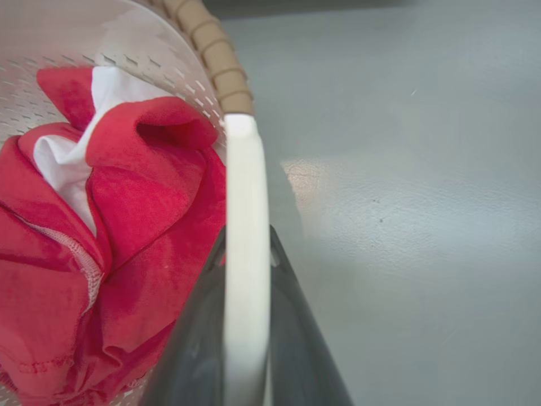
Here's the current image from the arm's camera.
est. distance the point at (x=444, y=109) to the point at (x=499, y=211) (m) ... 0.078
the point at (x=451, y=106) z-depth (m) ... 0.198
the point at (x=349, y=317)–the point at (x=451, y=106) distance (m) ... 0.158
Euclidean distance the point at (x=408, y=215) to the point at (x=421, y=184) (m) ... 0.023
